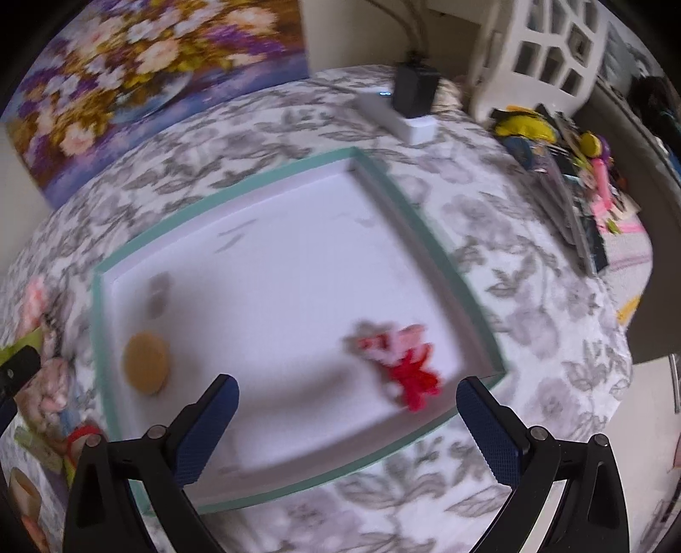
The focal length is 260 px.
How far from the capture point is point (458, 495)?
136mm

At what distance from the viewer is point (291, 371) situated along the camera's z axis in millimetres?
169

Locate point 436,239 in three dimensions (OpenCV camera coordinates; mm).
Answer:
(66, -43, 176)

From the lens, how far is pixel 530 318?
0.609 feet

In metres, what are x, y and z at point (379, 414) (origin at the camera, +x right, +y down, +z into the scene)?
(0.022, 0.075, 0.159)

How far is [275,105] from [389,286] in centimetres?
32.1

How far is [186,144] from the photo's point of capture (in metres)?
0.27

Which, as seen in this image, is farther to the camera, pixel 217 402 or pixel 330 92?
pixel 330 92

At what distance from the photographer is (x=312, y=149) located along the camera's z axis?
0.25m

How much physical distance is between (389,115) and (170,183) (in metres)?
0.28

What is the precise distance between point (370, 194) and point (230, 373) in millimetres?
189

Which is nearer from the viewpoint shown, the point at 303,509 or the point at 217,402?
the point at 217,402

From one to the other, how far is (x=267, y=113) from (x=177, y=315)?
291 millimetres

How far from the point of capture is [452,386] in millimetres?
165

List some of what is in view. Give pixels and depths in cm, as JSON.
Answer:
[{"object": "tan disc", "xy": [145, 363], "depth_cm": 15.2}, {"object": "teal-rimmed white tray", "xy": [438, 255], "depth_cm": 18.0}]

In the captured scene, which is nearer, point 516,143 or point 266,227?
point 266,227

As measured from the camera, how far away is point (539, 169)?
257 millimetres

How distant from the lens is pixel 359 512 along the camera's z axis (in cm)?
13.4
